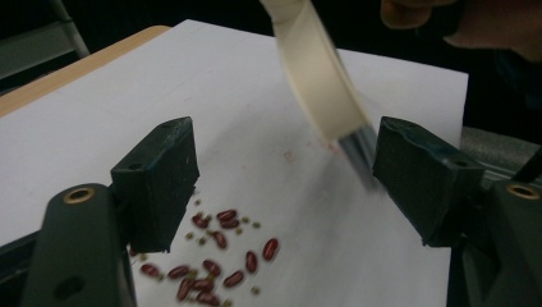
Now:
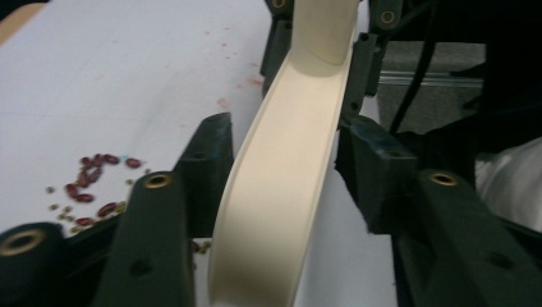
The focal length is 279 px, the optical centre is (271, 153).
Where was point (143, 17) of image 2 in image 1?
[241, 55]
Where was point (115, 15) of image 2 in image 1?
[218, 49]
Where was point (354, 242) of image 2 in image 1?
out of view
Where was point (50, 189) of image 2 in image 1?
hidden
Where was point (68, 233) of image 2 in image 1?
hidden
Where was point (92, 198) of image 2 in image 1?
hidden
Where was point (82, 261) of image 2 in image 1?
on the gripper
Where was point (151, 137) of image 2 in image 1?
[212, 169]
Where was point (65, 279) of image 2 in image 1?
on the gripper
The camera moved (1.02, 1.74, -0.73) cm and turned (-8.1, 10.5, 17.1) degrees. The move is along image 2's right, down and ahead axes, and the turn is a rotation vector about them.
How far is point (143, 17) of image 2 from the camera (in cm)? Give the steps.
Same point in image 1: (241, 55)
Lens distortion: small
Without the rotation = (241, 55) rotated by (8.1, -10.5, -17.1) degrees = (147, 26)
Shift in y = 26 − 17 = 9 px, too small to triangulate
Depth by eye ≈ 40.4 cm
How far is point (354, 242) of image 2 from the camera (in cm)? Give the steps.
Same point in image 1: out of view, so can't triangulate
Depth by eye ≈ 19.2 cm
